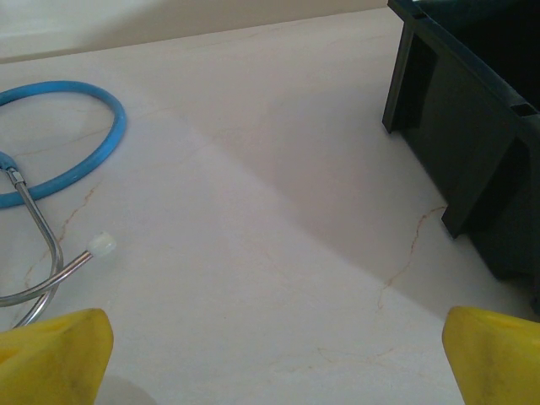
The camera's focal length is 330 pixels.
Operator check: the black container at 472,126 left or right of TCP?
Right.
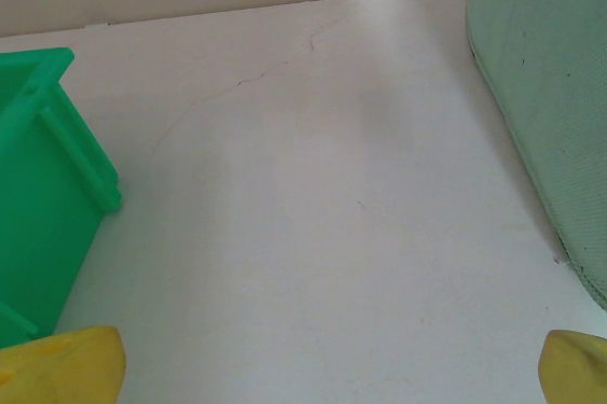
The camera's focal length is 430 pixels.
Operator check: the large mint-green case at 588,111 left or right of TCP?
Right.
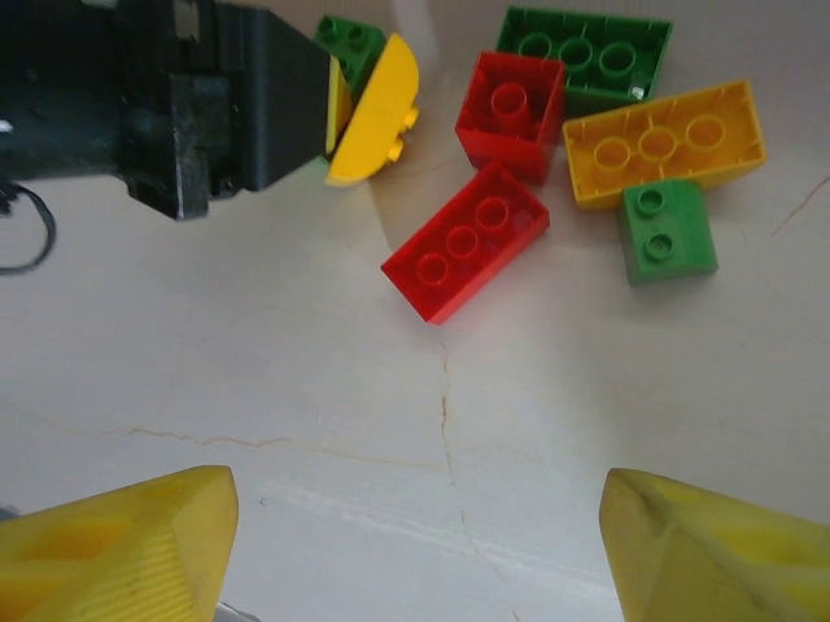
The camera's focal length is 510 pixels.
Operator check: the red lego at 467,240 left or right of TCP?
Right.
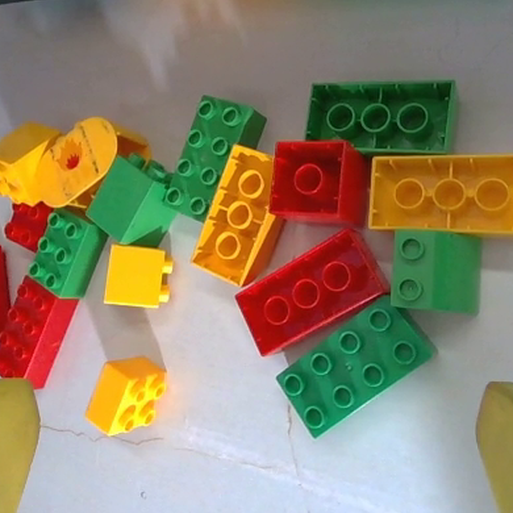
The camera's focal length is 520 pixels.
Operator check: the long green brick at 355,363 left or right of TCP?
Right.
